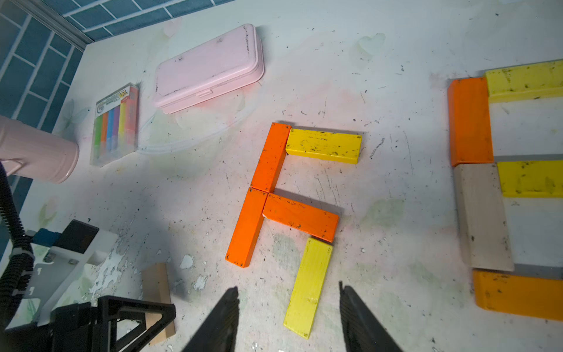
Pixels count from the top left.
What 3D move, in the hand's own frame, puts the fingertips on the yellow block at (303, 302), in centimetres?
The three-part move needed to put the fingertips on the yellow block at (303, 302) is 2.0cm to the right, 11.2cm down and 7.3cm forward.
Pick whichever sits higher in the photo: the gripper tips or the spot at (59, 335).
The gripper tips are higher in the photo.
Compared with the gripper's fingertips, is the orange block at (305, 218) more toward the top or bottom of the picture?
The orange block at (305, 218) is closer to the top edge than the gripper's fingertips.
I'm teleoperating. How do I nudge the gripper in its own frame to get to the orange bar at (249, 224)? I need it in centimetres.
Measured from the fingertips in the gripper's frame, the orange bar at (249, 224) lies 4.5cm to the left, 6.7cm down and 13.8cm forward.
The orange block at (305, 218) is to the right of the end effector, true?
Yes.
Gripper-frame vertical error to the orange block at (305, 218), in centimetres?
The up/down offset of the orange block at (305, 218) from the tool axis, in gripper coordinates, is 5.0cm down.
